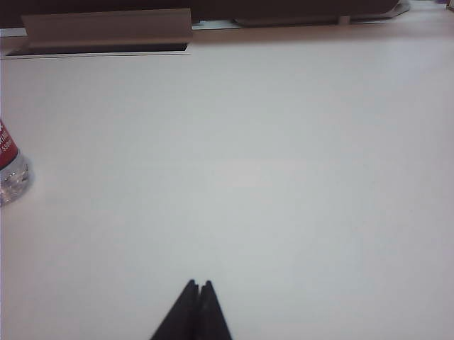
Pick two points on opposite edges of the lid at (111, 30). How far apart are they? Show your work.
Actual size ≈ 36.3 cm
Edges: (26, 33), (192, 29)
Size in the image = √((192 - 26)² + (33 - 29)²) = 166 px
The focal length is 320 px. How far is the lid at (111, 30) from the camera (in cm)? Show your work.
Distance = focal length · actual size / size in the image = 320 · 36.3 / 166 = 70.0 cm
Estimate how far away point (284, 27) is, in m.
0.697
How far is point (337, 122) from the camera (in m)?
0.383
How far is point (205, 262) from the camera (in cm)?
24.0
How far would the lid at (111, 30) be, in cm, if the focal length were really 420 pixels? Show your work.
Distance = focal length · actual size / size in the image = 420 · 36.3 / 166 = 91.8 cm
